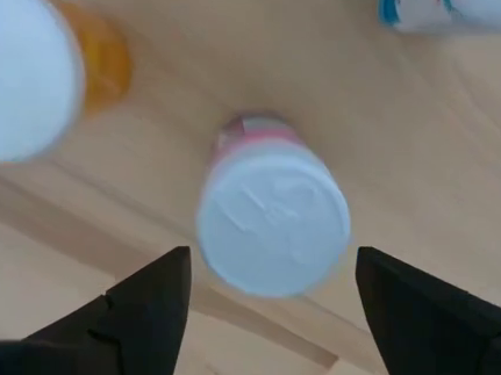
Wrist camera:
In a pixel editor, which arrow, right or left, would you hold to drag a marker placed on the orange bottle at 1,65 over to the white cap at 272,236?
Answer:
right
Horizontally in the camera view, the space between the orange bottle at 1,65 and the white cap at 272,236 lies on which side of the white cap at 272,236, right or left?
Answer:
left
